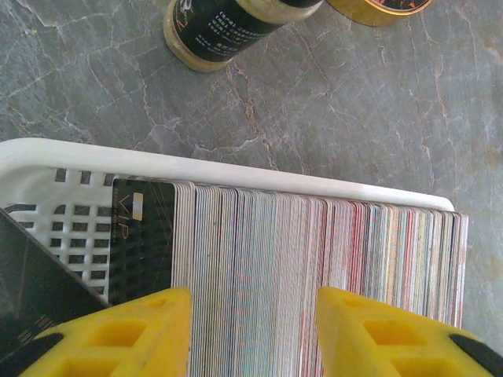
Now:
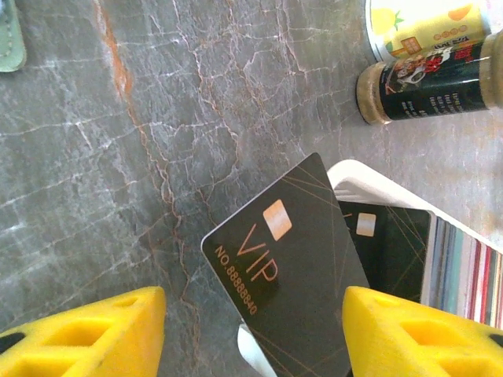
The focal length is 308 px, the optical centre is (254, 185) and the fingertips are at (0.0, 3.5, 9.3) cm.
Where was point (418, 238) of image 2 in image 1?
[166, 220]
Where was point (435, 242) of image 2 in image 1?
[194, 222]
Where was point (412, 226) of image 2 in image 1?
[161, 205]
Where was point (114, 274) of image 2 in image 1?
out of view
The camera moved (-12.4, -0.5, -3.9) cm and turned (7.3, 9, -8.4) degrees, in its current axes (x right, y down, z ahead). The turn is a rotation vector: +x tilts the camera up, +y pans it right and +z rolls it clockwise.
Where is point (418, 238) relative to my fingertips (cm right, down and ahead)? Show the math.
Match in image 1: (166, 220)
Lens distortion: small
Corrected for the turn = (166, 220) rotated by (-7.3, -9, 8.4) degrees = (101, 246)
Disparity in x = 101 - 418 = -317 px
Pixels from centre = 101 - 254 = -153 px
Depth = (focal length * move right - pixels from centre * move ahead) / disparity = (308 * (-12.4) - (-153) * (-3.9)) / (-317) = (-3819.2 - 596.7) / (-317) = -4415.9 / (-317) = 13.9 cm
Right of the camera = (x - centre x) * depth / focal length = (418 - 254) * 13.9 / 308 = 7.4 cm
Down from the camera = (y - centre y) * depth / focal length = (238 - 185) * 13.9 / 308 = 2.4 cm
From the fingertips = (right, down, depth) - fingertips = (7.4, 2.4, 13.9) - (0.0, 3.5, 9.3) = (7.4, -1.1, 4.6) cm
Between the fingers? no
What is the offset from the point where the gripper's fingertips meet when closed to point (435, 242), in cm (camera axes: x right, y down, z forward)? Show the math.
Match in image 1: (194, 222)
Lens distortion: small
Corrected for the turn = (194, 222) rotated by (-7.3, -9, 8.4) degrees = (132, 252)
Disparity in x = 132 - 435 = -303 px
Pixels from centre = 132 - 254 = -122 px
Depth = (focal length * move right - pixels from centre * move ahead) / disparity = (308 * (-12.4) - (-122) * (-3.9)) / (-303) = (-3819.2 - 475.8) / (-303) = -4295 / (-303) = 14.2 cm
Right of the camera = (x - centre x) * depth / focal length = (435 - 254) * 14.2 / 308 = 8.3 cm
Down from the camera = (y - centre y) * depth / focal length = (242 - 185) * 14.2 / 308 = 2.6 cm
From the fingertips = (right, down, depth) - fingertips = (8.3, 2.6, 14.2) - (0.0, 3.5, 9.3) = (8.3, -0.9, 4.9) cm
Between the fingers? no
